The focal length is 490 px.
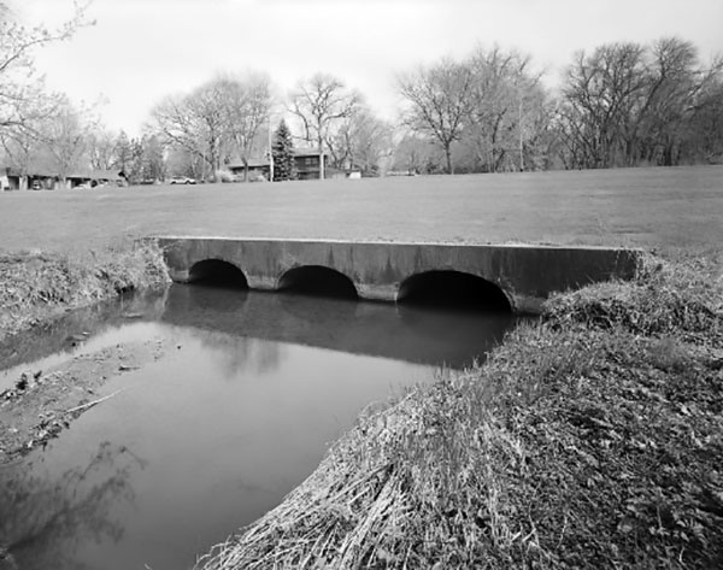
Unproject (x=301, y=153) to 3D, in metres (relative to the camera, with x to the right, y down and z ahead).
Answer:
(-8.34, -18.36, 68.31)

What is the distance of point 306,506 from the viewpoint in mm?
3402

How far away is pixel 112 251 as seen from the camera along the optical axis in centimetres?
1552

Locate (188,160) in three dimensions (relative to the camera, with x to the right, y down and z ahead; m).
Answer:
(-23.91, -17.16, 67.56)

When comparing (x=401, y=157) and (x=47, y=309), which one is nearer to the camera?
(x=47, y=309)

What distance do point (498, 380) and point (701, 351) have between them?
101 inches

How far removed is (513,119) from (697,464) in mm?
45352

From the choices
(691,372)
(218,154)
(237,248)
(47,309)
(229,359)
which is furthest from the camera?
(218,154)

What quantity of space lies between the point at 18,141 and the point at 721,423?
43.6ft

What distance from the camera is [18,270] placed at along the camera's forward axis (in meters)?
11.6

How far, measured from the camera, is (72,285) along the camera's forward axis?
498 inches

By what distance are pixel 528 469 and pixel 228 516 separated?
2.62 m

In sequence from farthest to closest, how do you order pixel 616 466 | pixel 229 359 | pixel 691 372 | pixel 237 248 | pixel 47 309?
pixel 237 248 > pixel 47 309 > pixel 229 359 > pixel 691 372 > pixel 616 466

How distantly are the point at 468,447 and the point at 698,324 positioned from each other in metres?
5.01

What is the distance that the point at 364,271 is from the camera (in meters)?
13.3

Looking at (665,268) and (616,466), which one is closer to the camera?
(616,466)

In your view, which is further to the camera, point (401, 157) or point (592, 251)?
point (401, 157)

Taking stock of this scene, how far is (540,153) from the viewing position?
4753 centimetres

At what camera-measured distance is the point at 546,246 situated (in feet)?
35.7

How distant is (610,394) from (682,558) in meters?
2.22

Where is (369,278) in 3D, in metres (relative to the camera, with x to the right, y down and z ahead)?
(0.21, -0.16, 13.27)

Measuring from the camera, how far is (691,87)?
3969 centimetres

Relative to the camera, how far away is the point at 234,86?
57781 mm
